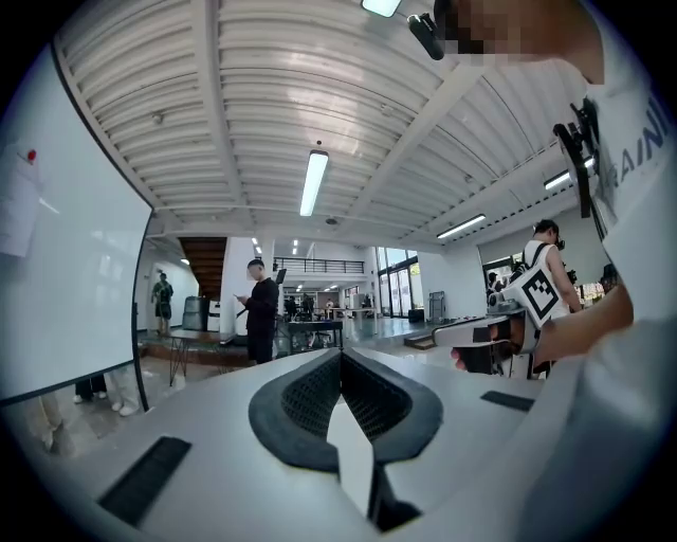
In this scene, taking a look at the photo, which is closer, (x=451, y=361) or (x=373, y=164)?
(x=373, y=164)

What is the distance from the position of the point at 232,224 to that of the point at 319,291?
3427mm

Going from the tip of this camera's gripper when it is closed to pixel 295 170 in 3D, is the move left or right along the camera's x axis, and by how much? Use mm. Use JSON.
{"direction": "left", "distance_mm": 608}

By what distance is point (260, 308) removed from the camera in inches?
65.29

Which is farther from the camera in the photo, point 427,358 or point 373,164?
point 427,358

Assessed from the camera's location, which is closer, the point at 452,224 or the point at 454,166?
the point at 454,166

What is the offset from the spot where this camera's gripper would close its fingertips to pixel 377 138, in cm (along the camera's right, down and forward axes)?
(41.6, -155.7, 137.4)

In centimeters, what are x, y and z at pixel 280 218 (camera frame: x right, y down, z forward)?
(-122.8, -108.9, 314.4)

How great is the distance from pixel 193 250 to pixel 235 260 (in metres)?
1.612

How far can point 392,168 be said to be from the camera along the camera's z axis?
1.760 m

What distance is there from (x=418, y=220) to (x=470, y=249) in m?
2.348

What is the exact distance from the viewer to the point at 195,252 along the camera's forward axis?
3.360m

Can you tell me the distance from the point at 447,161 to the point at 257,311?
3.089 meters

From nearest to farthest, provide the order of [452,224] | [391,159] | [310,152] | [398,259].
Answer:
[310,152] < [391,159] < [452,224] < [398,259]

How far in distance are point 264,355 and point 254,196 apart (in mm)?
2403

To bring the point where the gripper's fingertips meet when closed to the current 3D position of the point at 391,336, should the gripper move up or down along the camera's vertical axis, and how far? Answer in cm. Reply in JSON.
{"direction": "down", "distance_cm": 163.4}

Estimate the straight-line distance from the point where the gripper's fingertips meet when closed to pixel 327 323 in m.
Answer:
2.962

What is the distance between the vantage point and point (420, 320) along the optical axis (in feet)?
17.728

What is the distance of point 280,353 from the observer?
2.739m

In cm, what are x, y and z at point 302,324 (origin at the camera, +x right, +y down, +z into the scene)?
(-67.7, 97.0, 275.6)

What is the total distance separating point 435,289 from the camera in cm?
514.3

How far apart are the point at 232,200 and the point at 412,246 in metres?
4.579

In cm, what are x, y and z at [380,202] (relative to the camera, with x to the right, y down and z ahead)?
(74.4, -124.8, 275.9)

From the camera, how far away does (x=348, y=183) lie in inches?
89.14

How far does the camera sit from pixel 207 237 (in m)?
3.279

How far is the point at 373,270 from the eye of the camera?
5.546 meters

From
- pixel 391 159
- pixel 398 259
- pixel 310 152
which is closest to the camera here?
pixel 310 152
